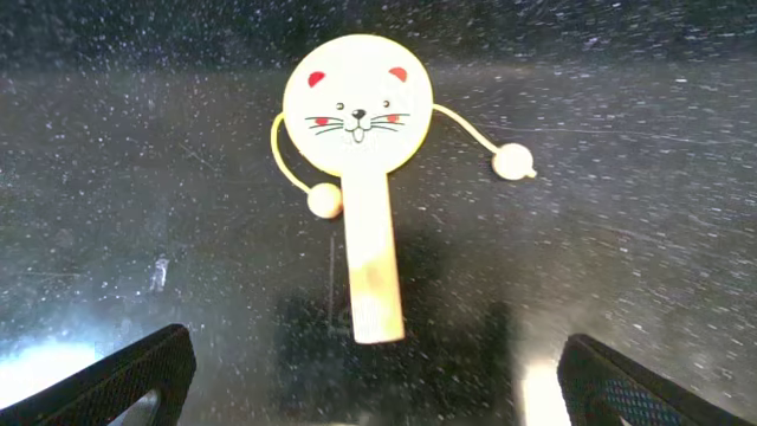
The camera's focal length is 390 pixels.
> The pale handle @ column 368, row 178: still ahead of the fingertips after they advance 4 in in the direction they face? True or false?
False
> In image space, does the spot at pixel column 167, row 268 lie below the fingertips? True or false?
False
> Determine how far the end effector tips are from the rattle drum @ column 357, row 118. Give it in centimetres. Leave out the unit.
7.3
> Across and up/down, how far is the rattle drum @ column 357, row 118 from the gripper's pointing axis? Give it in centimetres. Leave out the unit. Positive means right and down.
[-0.8, -4.4]
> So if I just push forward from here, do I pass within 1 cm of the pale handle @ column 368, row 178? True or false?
False
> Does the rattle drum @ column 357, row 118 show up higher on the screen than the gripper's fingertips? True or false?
True
